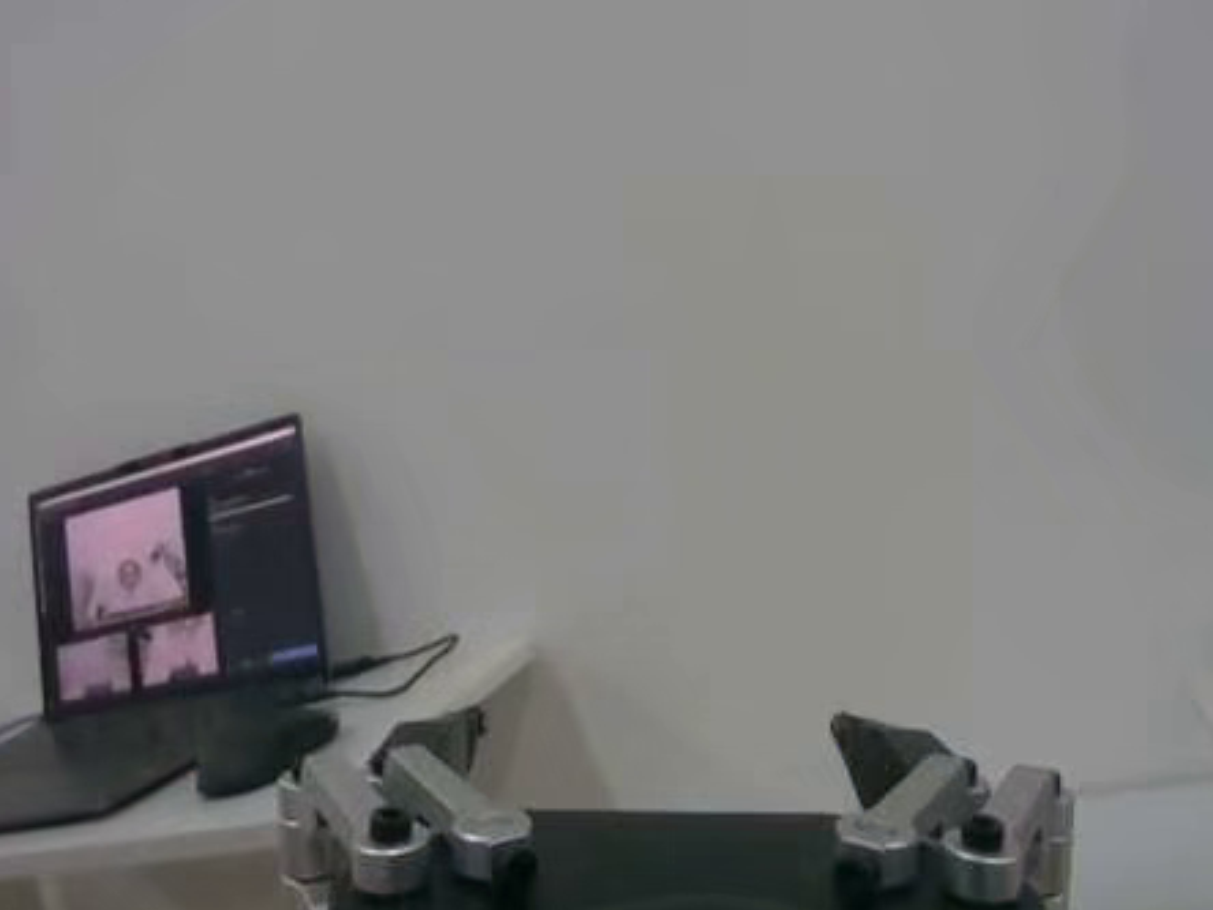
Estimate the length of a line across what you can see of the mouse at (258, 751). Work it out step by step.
Actual size ≈ 8.9 cm
Opposite edges: (198, 763), (335, 736)
Apparent size = √((335 − 198)² + (763 − 736)²) = 140 px
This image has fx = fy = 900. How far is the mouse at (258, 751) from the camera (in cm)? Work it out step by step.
Depth = focal length × actual size ÷ apparent size = 900 × 8.9 ÷ 140 = 57.2 cm
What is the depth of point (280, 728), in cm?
60.0
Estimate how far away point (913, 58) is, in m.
0.68
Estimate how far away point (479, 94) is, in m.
0.79
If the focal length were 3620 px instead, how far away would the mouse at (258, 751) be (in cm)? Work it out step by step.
Depth = focal length × actual size ÷ apparent size = 3620 × 8.9 ÷ 140 = 230.1 cm
